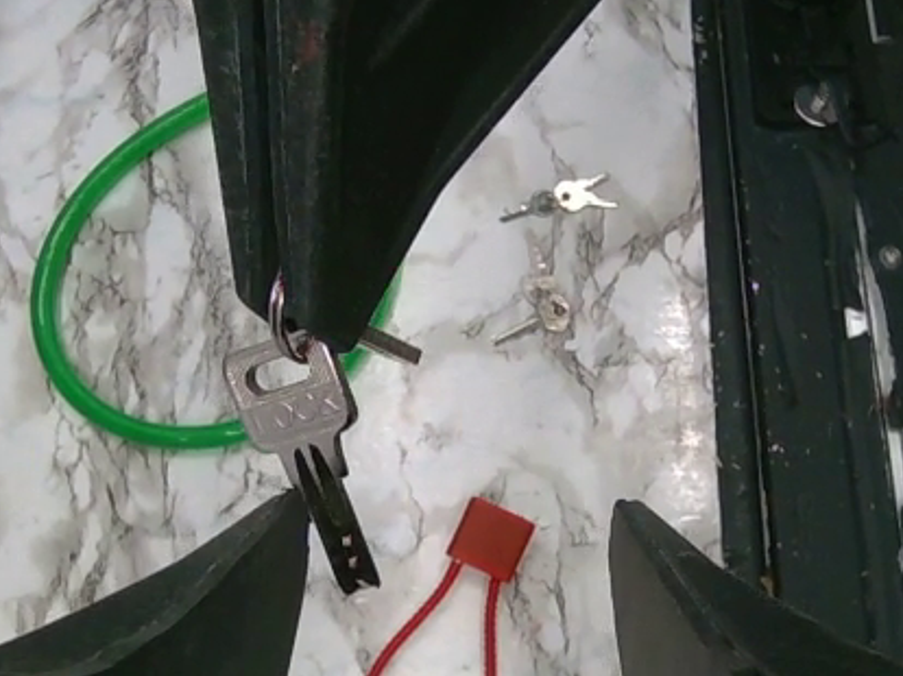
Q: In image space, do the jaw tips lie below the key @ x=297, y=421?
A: yes
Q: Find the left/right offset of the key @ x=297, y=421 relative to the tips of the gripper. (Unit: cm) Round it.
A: 2 cm left
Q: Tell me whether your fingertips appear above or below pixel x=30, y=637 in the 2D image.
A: above
